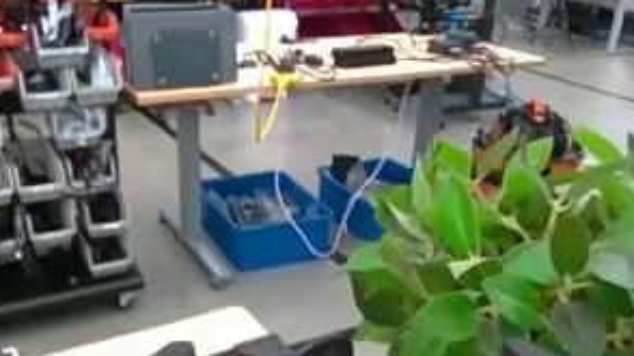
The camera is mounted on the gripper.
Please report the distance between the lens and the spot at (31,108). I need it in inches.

Looks like 82.8 in.

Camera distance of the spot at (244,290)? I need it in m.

That's 2.584 m.

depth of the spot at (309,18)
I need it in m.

It's about 5.287 m away.

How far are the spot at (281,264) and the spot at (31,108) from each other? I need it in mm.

Roughly 1138 mm in a straight line.

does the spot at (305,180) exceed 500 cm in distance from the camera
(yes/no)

No

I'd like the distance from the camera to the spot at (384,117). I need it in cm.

The depth is 446.1 cm.

